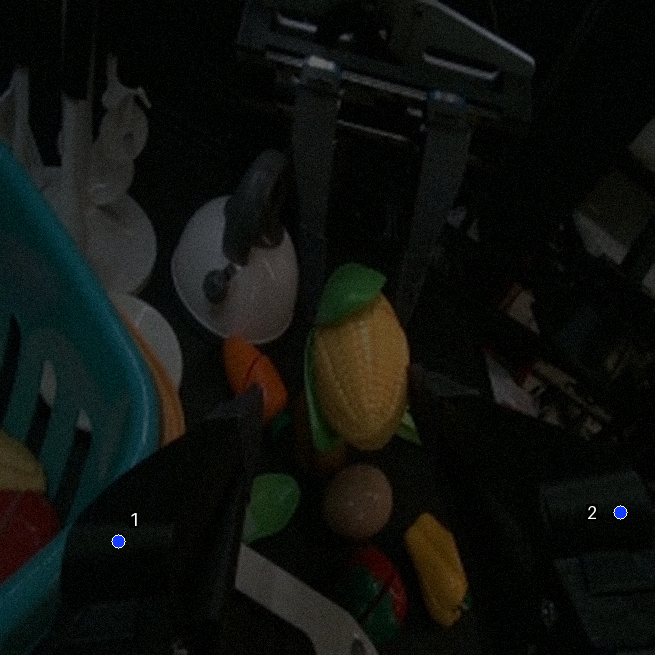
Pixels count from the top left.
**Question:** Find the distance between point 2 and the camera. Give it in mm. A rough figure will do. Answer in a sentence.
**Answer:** The depth is 72 millimeters.

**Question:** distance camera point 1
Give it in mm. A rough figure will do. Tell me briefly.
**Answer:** Roughly 70 millimeters from the viewpoint.

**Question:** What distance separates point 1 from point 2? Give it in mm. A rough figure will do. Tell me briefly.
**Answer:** 90 millimeters

